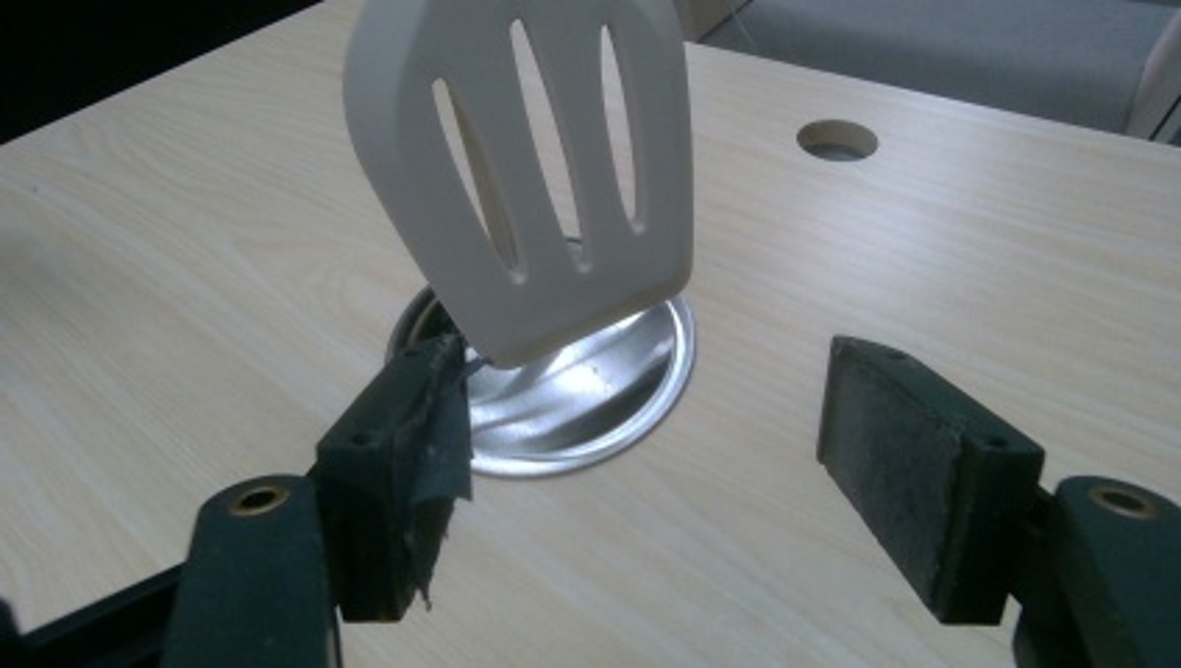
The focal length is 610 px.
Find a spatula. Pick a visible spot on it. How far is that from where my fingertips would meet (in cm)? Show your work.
Where the fingertips would meet: at (637, 369), depth ~ 11.2 cm
Spatula: at (530, 296), depth ~ 13.1 cm
Ahead = object depth - fingertip depth = 13.1 - 11.2 = 1.9 cm
Right of the fingertips ~ -2.2 cm
Down from the fingertips ~ -1.5 cm
Total distance = sqrt(ahead**2 + right**2 + down**2) = sqrt(1.9**2 + (-2.2)**2 + (-1.5)**2) = 3.3 cm
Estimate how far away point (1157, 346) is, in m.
0.264
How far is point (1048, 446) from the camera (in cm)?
23.8
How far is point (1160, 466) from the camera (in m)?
0.229
